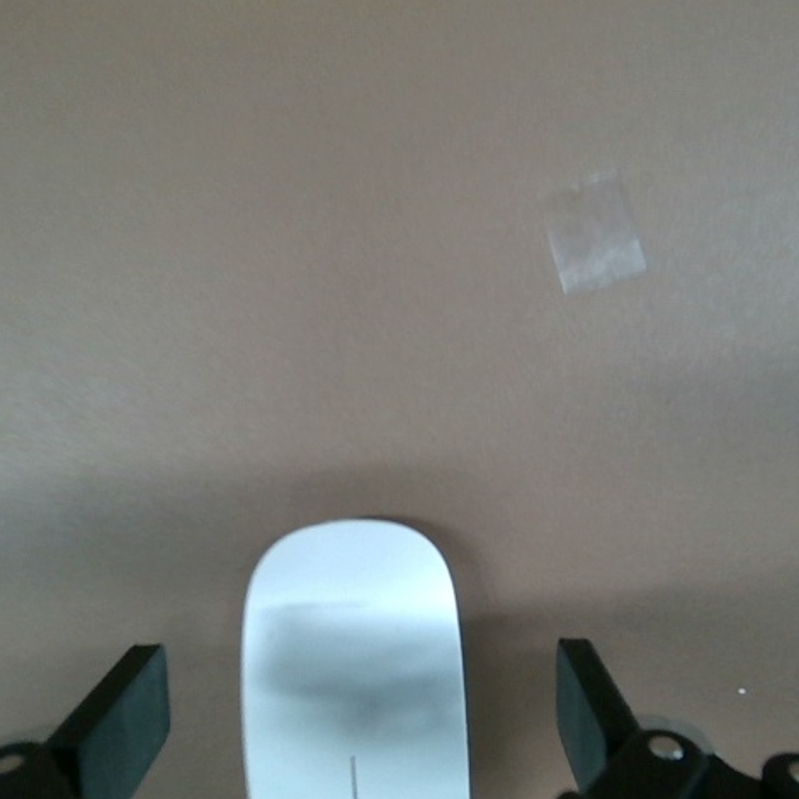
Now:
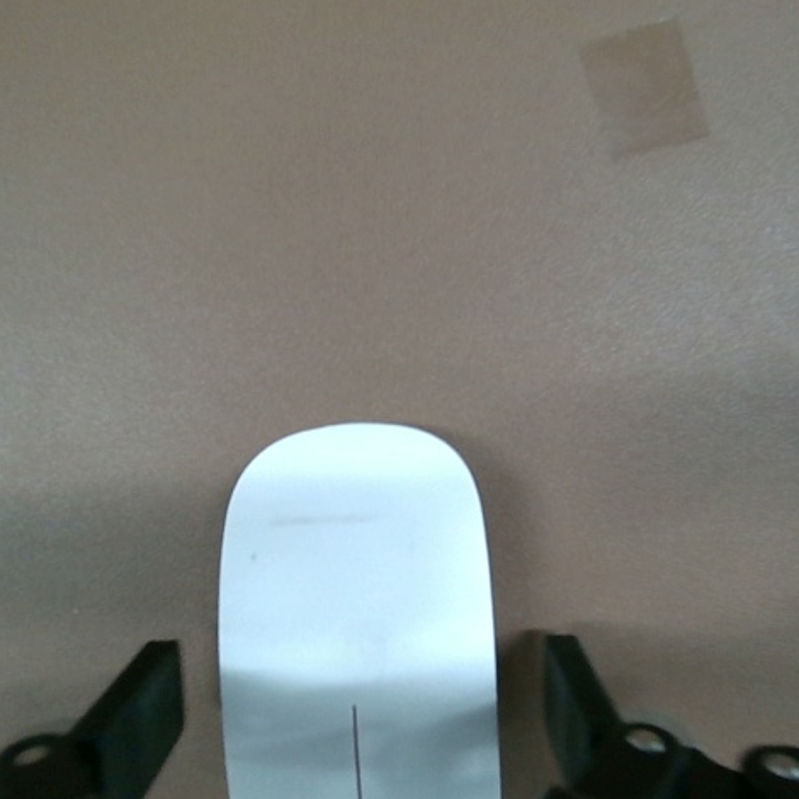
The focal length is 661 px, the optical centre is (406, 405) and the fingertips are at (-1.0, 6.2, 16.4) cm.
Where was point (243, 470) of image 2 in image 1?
[261, 557]
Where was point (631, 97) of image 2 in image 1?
[583, 240]
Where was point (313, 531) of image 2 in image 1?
[319, 614]
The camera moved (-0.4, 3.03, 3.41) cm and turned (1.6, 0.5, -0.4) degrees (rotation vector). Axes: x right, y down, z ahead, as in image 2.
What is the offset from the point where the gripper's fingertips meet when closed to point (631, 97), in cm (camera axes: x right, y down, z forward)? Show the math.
In image 1: (583, 240)
Lens distortion: small
Corrected for the turn = (583, 240) rotated by (-1.6, -0.5, 0.4) degrees = (577, 261)
Disparity in y = 261 - 97 = 164 px
Pixels from centre = 261 - 405 = -144 px
Depth = (focal length * move down - pixels from centre * move ahead) / disparity = (661 * 3.03 - (-144) * 3.41) / 164 = (2002.83 - (-491.04)) / 164 = 2493.87 / 164 = 15.2 cm
Right of the camera = (x - centre x) * depth / focal length = (631 - 406) * 15.2 / 661 = 5.2 cm
Down from the camera = (y - centre y) * depth / focal length = (97 - 405) * 15.2 / 661 = -7.1 cm
Offset = (right, down, depth) - fingertips = (5.2, -7.1, 15.2) - (-1.0, 6.2, 16.4) = (6.2, -13.3, -1.2) cm
Between the fingers? no
